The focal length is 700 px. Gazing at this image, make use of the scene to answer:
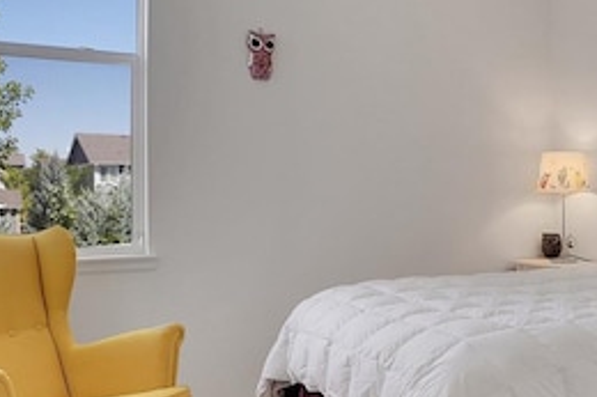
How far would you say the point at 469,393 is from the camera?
5.83 ft

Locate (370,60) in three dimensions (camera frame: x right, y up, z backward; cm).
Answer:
(40, 74, -380)

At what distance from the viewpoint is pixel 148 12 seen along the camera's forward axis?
339 cm

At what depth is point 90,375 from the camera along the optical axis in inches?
107

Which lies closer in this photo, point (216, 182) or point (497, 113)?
point (216, 182)

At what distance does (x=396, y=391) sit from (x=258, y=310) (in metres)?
1.64

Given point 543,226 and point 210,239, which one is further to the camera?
point 543,226

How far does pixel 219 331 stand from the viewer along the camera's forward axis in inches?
138

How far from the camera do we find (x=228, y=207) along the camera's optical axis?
3.51m

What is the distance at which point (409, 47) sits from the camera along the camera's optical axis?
154 inches

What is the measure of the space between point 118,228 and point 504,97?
2294 mm

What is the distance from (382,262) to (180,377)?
45.6 inches

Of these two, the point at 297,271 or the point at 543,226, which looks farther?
the point at 543,226

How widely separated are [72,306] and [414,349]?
1.78 meters

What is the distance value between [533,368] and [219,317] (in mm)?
1924

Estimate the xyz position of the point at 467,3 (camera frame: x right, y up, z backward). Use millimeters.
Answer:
(1003, 1159, -4051)

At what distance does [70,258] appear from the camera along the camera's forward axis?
2871 millimetres

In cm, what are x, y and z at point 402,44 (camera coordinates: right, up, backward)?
(59, 86, -388)

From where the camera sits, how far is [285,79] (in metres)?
3.62

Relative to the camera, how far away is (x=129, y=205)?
3.44 meters

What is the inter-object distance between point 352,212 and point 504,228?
3.43 feet
